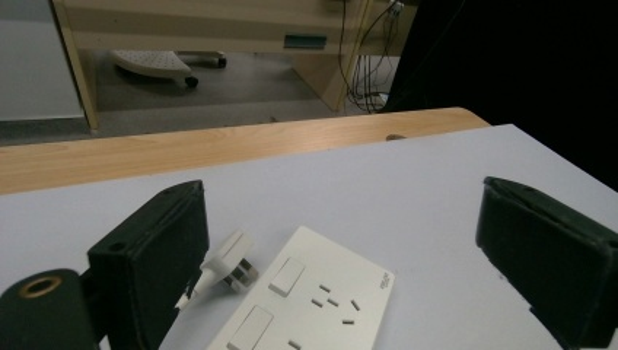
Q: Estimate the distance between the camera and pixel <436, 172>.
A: 40.4 cm
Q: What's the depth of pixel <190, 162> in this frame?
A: 35.5 cm
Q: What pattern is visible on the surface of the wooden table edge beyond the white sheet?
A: The table edge displays a light wood-grain pattern.
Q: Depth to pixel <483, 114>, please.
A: 115.5 cm
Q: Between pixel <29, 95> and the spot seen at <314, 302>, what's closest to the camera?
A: the spot seen at <314, 302>
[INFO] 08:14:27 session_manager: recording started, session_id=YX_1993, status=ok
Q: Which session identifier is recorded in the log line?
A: The session identifier recorded in the log line is YX_1993.
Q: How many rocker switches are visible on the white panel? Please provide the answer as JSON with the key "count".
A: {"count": 2}
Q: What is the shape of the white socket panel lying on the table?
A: Flat and rectangular
